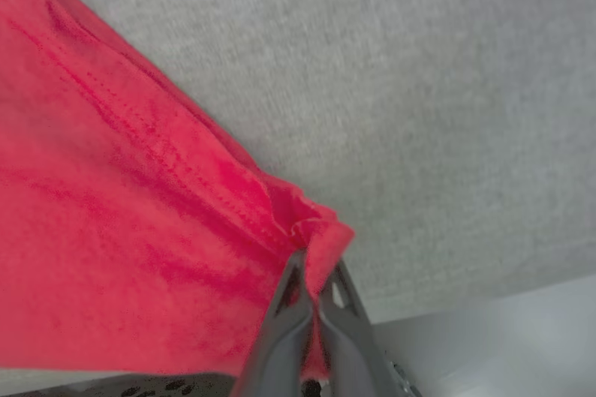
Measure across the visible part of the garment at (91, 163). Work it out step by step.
Physical size ≈ 12.9 cm
Edge pixels: (91, 13), (91, 368)
Apparent size = 368 - 13 = 355 px
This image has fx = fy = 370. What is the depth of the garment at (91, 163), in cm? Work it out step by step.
Depth = focal length × physical size / apparent size = 370 × 12.9 / 355 = 13.4 cm
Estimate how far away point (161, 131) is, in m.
0.123
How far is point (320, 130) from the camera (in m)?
0.117
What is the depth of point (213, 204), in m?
0.127
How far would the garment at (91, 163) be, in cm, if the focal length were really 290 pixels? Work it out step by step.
Depth = focal length × physical size / apparent size = 290 × 12.9 / 355 = 10.5 cm
